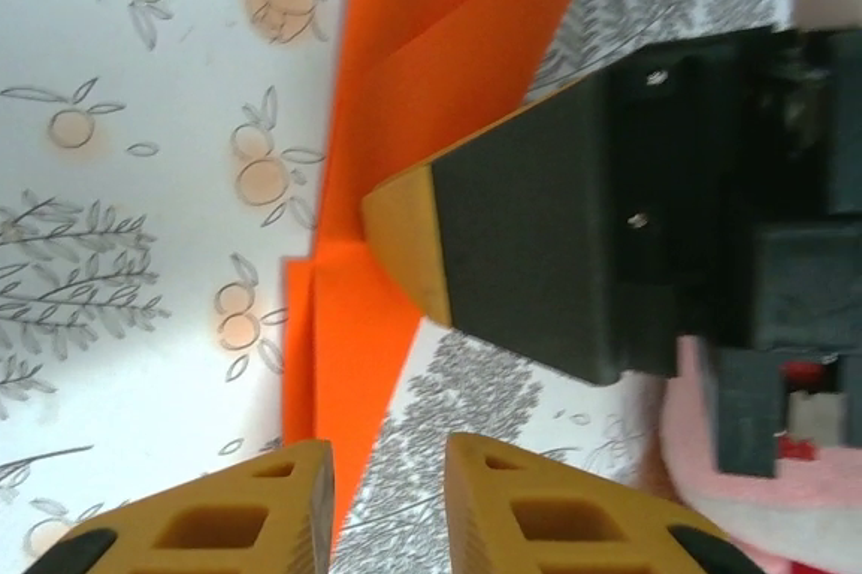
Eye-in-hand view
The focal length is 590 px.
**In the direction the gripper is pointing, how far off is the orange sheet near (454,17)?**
Looks like 10.5 centimetres.

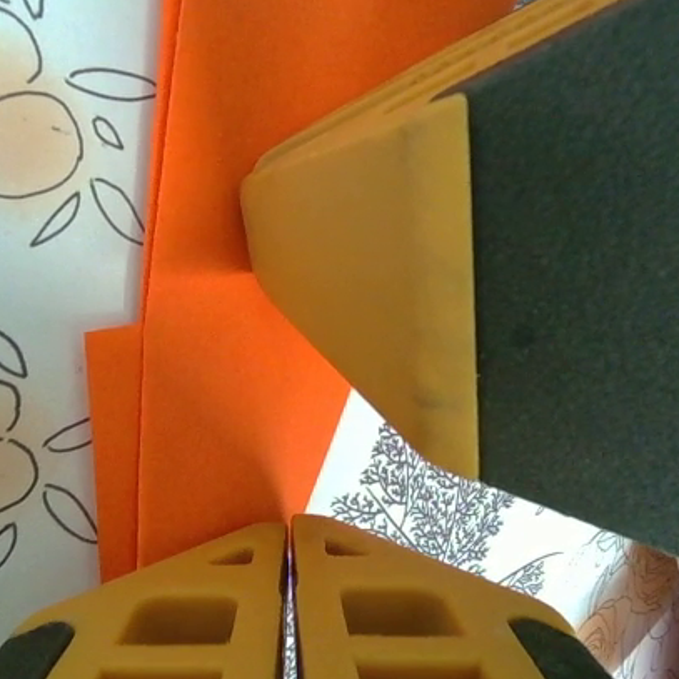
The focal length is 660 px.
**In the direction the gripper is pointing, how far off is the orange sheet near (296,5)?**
Looks like 2.3 centimetres.

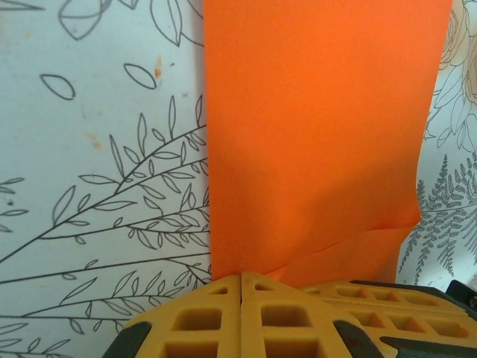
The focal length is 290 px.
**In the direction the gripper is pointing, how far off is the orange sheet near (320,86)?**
Looks like 2.1 centimetres.

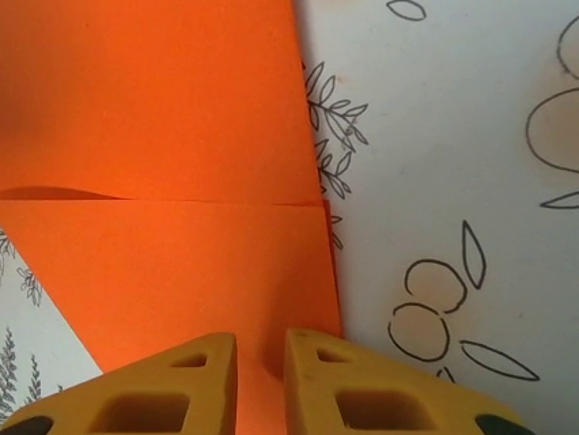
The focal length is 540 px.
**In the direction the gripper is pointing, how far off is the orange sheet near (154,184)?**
Looks like 2.6 centimetres.

